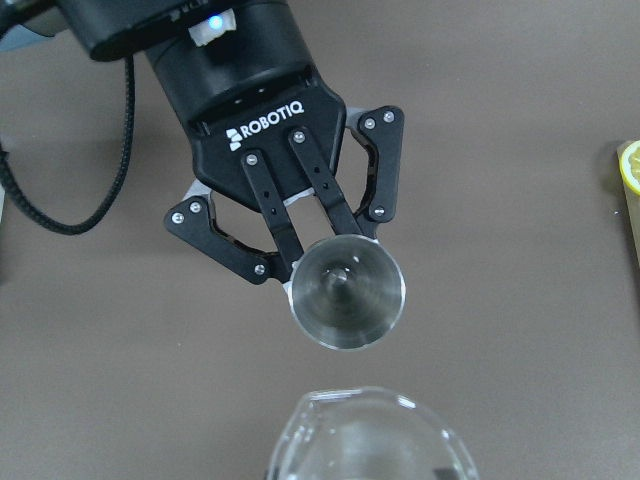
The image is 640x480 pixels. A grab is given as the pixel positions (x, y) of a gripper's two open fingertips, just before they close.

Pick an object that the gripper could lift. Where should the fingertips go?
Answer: [[276, 264], [411, 337]]

